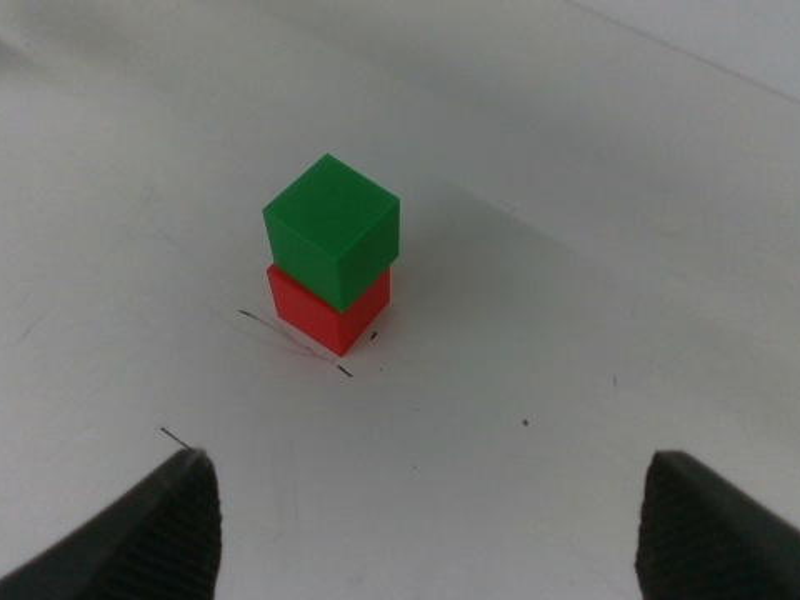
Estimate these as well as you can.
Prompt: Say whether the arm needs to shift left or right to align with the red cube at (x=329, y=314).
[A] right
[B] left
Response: [B] left

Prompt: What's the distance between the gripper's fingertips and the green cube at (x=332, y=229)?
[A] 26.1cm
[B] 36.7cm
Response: [A] 26.1cm

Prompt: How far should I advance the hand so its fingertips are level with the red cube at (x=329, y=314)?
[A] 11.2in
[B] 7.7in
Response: [A] 11.2in

